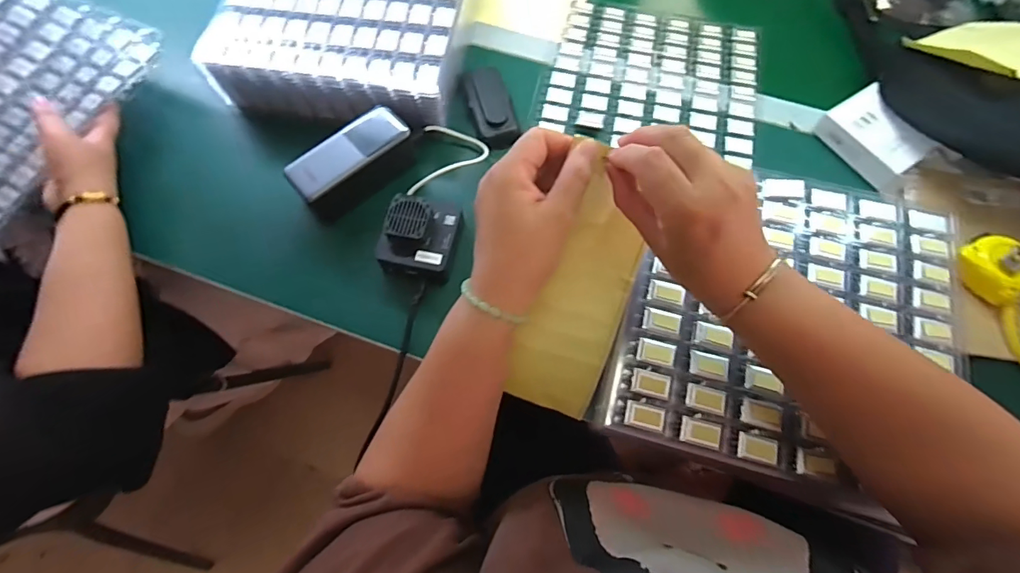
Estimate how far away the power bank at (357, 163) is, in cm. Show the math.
Endpoints: (301, 198), (408, 126)
Physical size ≈ 13.9 cm
Size in pixels = √((408 − 301)² + (198 − 126)²) = 129 px
Focal length ≈ 450 px
Distance from the camera = focal length × physical size / size in pixels = 450 × 13.9 / 129 = 48.5 cm
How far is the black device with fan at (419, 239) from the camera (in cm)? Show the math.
Endpoints: (429, 200), (410, 275)
Physical size ≈ 7.8 cm
Size in pixels = √((429 − 410)² + (275 − 200)²) = 77 px
Distance from the camera = focal length × physical size / size in pixels = 450 × 7.8 / 77 = 45.6 cm
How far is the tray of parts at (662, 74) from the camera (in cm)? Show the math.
Endpoints: (553, 62), (757, 100)
Physical size ≈ 25.6 cm
Size in pixels = √((757 − 553)² + (100 − 62)²) = 208 px
Distance from the camera = focal length × physical size / size in pixels = 450 × 25.6 / 208 = 55.4 cm
